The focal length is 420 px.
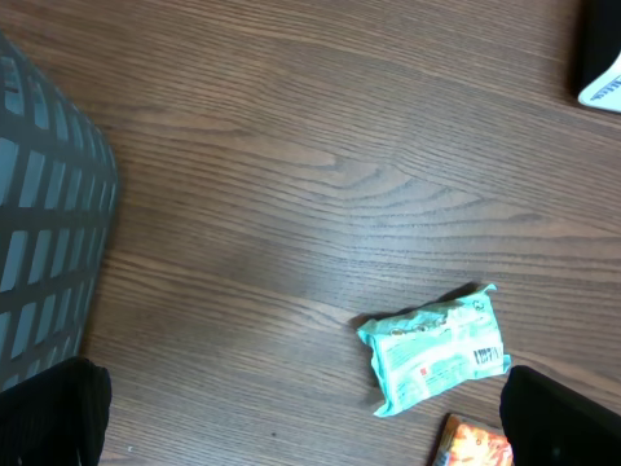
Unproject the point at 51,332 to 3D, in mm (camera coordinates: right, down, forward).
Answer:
(-148, 56, 234)

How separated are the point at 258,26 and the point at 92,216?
0.206 m

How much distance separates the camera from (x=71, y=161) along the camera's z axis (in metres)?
0.212

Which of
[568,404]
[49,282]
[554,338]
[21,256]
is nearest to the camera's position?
[568,404]

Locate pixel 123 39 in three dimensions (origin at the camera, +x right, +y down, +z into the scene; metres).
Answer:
(-0.153, -0.158, 0.338)

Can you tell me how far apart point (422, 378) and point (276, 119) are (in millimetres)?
242

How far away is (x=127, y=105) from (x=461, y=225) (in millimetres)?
297

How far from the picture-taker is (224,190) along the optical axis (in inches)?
13.62

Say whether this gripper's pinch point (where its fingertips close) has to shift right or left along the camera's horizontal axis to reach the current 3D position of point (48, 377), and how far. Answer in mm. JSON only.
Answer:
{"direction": "left", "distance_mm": 47}

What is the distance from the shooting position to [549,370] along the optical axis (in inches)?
14.66

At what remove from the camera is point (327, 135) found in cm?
35.4

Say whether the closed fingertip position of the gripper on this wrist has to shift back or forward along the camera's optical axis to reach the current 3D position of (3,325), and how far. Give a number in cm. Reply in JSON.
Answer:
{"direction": "forward", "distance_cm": 8.3}

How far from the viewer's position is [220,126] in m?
0.346

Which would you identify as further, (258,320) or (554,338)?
(554,338)

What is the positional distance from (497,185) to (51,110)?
334mm

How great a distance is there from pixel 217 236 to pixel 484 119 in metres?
0.250

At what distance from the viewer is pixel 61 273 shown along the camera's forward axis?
231mm

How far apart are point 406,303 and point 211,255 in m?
0.170

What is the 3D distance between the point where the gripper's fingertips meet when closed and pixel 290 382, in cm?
27.2

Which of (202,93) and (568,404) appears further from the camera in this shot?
(202,93)

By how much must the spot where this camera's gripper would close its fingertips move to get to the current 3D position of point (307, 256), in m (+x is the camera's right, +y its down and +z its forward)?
(0.000, -0.014, 0.257)

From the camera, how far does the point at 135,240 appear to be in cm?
33.9

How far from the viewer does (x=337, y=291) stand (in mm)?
355

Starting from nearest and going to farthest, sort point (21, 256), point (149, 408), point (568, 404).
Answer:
point (568, 404) → point (21, 256) → point (149, 408)

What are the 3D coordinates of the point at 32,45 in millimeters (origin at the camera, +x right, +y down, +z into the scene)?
(-224, -151, 332)

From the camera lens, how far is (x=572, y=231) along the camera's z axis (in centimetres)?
37.4

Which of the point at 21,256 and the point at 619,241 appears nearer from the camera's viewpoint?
the point at 21,256
